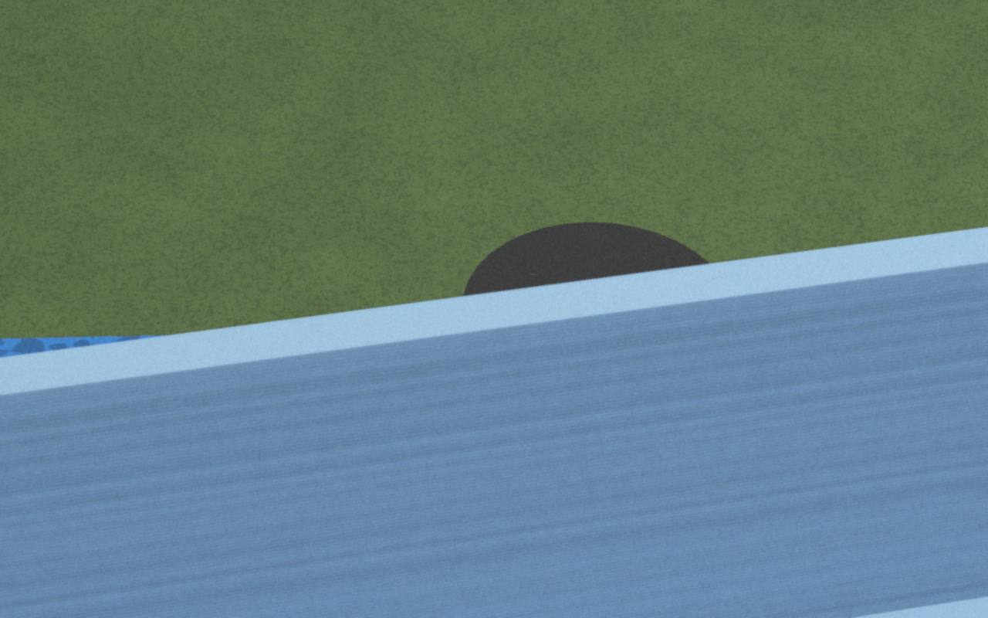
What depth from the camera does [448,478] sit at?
1.547 ft

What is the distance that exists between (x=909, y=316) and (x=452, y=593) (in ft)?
0.267

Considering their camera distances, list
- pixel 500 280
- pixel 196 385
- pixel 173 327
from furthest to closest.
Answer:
pixel 173 327 > pixel 500 280 > pixel 196 385

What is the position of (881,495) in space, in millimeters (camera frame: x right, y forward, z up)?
(60, 496, -29)

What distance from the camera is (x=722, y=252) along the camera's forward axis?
6.354 feet

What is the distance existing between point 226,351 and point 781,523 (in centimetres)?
9.8

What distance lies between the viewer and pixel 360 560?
478 mm

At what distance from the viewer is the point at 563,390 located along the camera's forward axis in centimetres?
46.5

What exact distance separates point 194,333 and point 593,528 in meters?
0.073

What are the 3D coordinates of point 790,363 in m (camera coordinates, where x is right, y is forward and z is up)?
(0.044, 0.472, -0.008)

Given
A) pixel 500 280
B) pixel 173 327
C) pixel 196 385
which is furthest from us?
pixel 173 327

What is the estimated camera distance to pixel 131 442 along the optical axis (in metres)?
0.452

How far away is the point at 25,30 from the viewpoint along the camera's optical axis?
2.092 meters

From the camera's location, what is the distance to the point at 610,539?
488 millimetres

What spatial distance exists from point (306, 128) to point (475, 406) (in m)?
1.565

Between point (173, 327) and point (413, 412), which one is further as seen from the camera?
point (173, 327)

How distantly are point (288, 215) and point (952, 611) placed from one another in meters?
1.457

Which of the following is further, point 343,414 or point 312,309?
point 312,309

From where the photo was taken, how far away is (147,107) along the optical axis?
203.2cm

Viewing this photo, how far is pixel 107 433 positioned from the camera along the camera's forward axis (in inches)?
17.73

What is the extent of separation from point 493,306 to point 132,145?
1.563 m

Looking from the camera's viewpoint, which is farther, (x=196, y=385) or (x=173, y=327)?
(x=173, y=327)

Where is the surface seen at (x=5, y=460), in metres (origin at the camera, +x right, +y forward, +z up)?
(-0.069, 0.449, -0.021)
